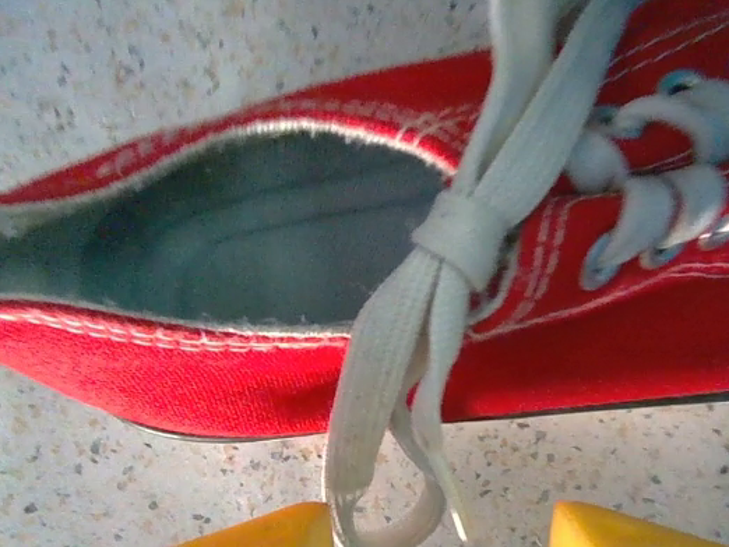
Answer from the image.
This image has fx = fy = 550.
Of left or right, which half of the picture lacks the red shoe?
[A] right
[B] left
B
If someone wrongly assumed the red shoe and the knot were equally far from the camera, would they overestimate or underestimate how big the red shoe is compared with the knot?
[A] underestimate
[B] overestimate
A
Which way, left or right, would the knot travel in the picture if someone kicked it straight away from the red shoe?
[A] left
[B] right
A
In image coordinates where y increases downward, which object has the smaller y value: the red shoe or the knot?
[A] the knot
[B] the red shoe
A
